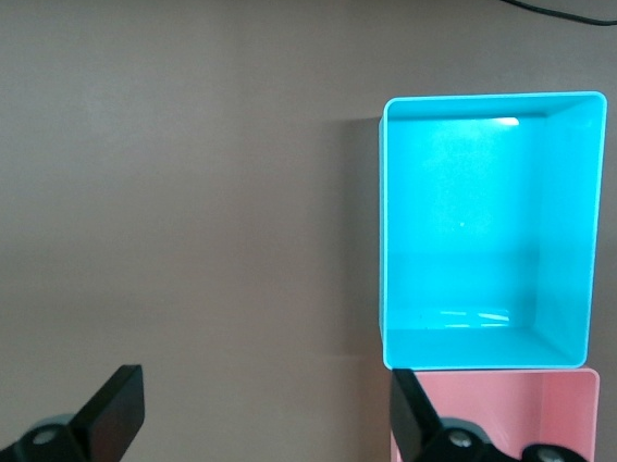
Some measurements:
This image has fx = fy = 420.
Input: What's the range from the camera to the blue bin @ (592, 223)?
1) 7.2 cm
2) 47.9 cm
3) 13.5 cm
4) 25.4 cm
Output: 2
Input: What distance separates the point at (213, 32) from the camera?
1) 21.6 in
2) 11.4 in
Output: 1
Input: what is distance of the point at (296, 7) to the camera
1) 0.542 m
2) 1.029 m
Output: 1
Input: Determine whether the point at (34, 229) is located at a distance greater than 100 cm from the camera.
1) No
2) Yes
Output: 1
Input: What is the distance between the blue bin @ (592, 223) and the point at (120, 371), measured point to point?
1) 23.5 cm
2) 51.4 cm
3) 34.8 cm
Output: 2
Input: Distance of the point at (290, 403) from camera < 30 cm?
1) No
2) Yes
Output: 1
